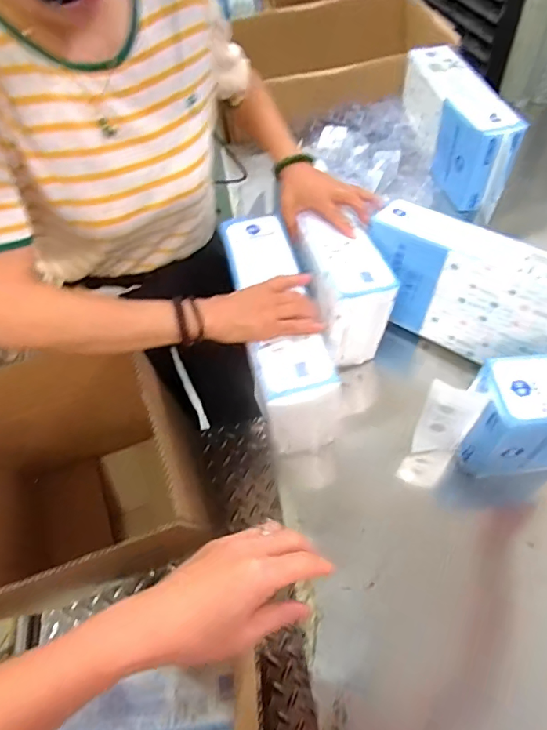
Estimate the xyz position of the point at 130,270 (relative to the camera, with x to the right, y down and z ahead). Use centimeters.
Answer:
(-20.9, -13.9, 68.3)

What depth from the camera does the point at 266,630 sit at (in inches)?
13.23

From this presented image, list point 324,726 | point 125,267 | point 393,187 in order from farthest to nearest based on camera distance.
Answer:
point 393,187, point 125,267, point 324,726

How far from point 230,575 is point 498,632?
57.1 centimetres

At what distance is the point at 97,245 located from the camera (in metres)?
0.594

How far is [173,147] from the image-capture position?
0.578 m

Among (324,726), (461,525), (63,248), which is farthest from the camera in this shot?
(461,525)

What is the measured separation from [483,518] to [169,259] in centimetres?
66.6

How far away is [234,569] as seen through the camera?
0.323 m

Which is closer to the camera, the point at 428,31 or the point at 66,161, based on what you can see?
the point at 66,161

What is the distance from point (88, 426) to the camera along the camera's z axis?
897 millimetres

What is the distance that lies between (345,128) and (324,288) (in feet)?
1.771

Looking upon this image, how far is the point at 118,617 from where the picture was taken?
1.068ft

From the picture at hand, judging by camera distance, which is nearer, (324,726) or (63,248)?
(324,726)

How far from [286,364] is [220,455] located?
52.5 cm

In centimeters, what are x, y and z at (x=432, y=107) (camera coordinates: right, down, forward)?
(30.0, -48.7, 86.0)

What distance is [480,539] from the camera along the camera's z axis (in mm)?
756

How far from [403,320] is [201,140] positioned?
39.1 cm

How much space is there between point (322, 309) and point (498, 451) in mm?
282

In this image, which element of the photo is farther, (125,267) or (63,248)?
(125,267)

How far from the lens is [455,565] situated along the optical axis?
0.754 meters

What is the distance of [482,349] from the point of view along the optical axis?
0.656m

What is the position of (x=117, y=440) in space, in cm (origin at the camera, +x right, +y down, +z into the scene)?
(-32.1, 15.5, 96.6)
